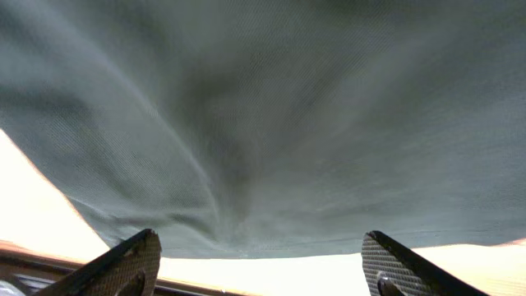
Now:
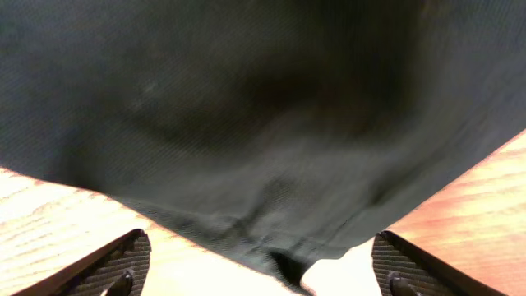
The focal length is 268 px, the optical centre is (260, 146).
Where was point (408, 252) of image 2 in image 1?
on the gripper
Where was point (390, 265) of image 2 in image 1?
on the gripper
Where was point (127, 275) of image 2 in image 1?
on the gripper
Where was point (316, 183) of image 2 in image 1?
[487, 191]
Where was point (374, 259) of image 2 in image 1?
on the gripper
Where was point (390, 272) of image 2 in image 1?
on the gripper
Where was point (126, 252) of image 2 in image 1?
on the gripper
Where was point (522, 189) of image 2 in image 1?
out of view
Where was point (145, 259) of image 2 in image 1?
on the gripper
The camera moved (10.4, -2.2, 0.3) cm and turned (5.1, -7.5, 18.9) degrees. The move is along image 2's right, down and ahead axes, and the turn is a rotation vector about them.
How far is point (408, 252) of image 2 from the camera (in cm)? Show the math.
Same point in image 1: it moves with the camera, so can't triangulate
Depth ≈ 7.4 cm
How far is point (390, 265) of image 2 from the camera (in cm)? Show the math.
Same point in image 1: it moves with the camera, so can't triangulate
Depth ≈ 8.2 cm
